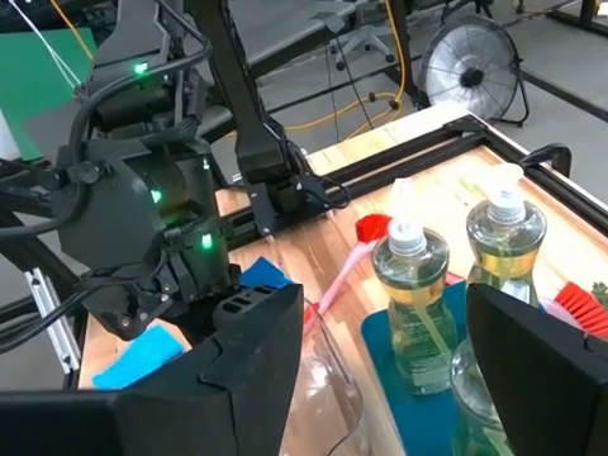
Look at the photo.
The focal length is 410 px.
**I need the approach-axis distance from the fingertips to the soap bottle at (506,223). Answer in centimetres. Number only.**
20.5

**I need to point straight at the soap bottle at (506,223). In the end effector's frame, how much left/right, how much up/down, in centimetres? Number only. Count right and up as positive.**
(10.9, -5.4)

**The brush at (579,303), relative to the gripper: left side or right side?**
right

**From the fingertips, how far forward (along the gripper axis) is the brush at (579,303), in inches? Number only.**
11.3

